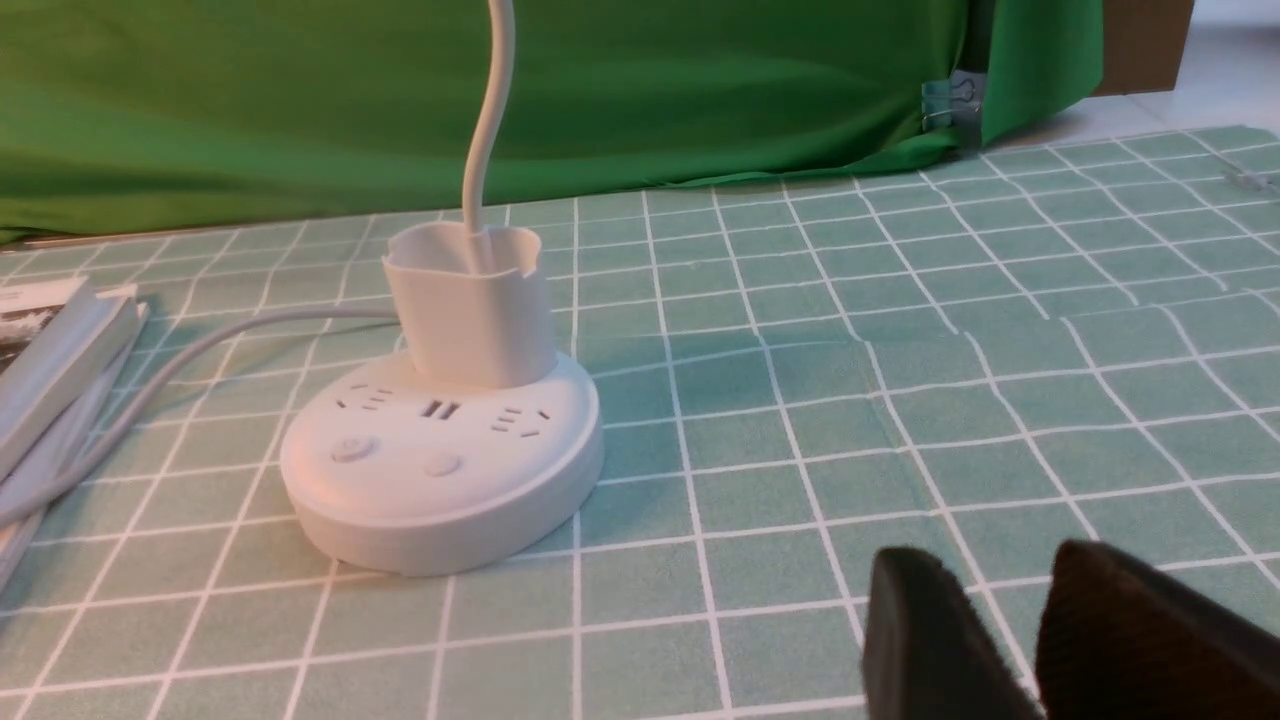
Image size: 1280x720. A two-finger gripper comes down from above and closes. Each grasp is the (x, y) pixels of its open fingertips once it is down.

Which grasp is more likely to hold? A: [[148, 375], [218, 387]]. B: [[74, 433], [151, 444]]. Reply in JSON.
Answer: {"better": "A", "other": "blocked"}

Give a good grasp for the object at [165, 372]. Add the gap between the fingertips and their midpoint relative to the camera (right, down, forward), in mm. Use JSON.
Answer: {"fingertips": [[142, 380], [191, 400]], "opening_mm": 41, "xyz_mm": [-247, 7, 458]}

